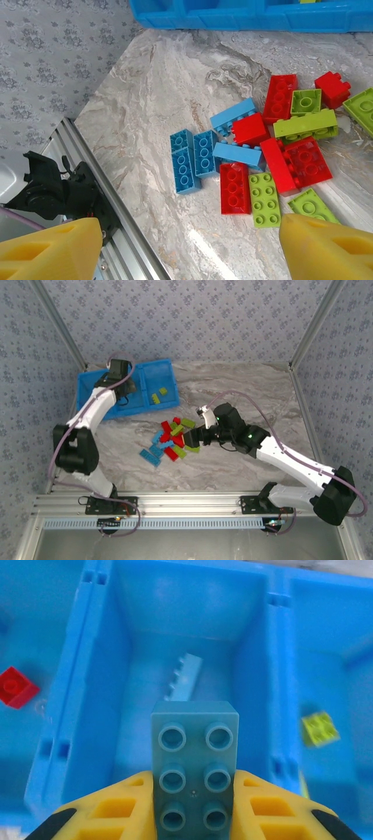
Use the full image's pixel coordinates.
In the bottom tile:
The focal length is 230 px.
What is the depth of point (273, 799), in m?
0.069
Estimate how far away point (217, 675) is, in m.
0.283
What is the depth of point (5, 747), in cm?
24.5
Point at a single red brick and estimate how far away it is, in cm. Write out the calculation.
Location: (17, 685)
Endpoints: (3, 702), (25, 676)
Span in pixels = √((25 - 3)² + (702 - 676)²) = 34 px
Physical span ≈ 3.4 cm
Depth = focal length × physical span / span in pixels = 230 × 3.4 / 34 = 23.0 cm
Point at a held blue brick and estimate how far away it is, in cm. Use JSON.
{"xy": [195, 741], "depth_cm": 8.1}
